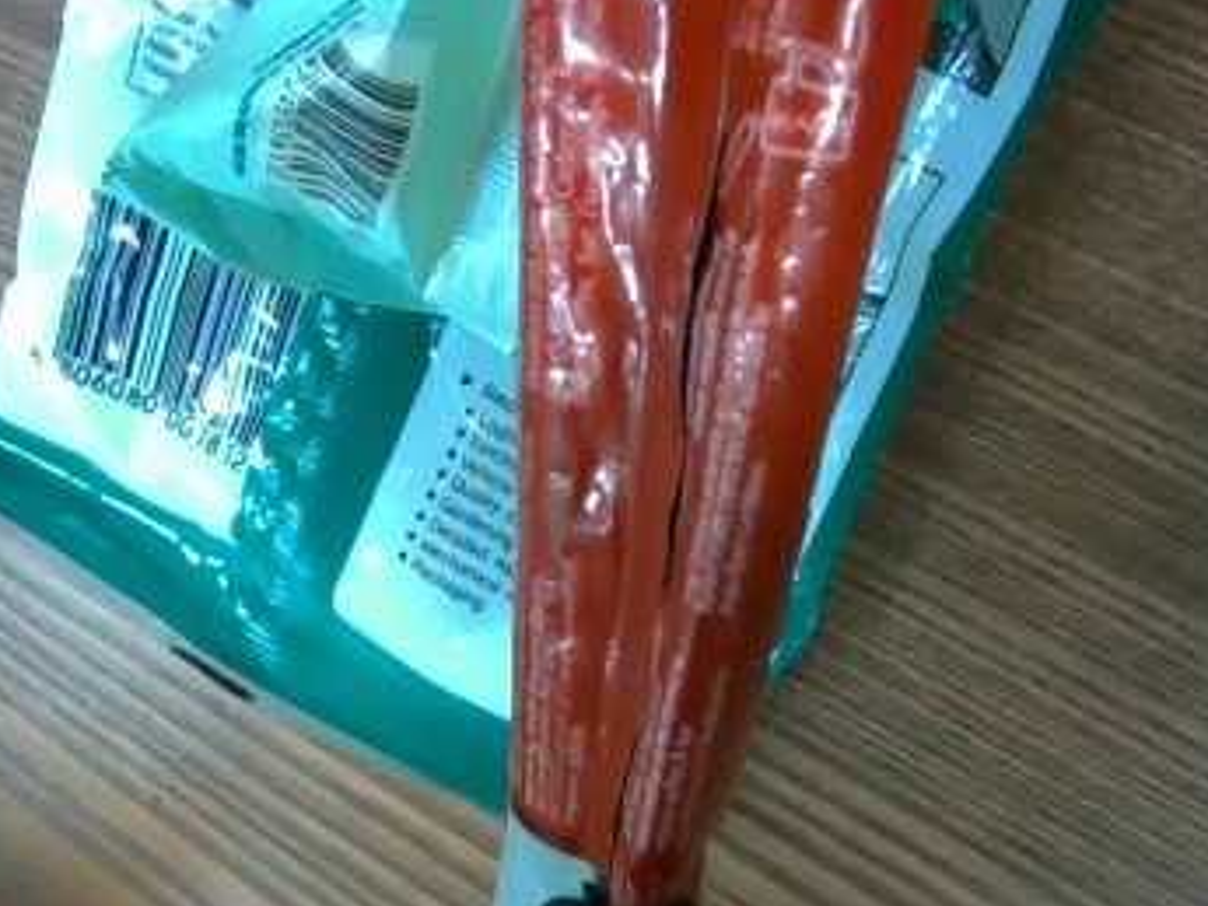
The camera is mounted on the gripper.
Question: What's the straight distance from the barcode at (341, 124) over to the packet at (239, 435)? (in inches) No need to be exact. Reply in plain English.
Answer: They're about 3 inches apart.

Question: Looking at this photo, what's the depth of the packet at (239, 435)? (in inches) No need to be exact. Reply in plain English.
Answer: About 7 inches from the camera.

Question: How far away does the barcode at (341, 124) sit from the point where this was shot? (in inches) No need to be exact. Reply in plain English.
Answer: Maybe 4 inches.

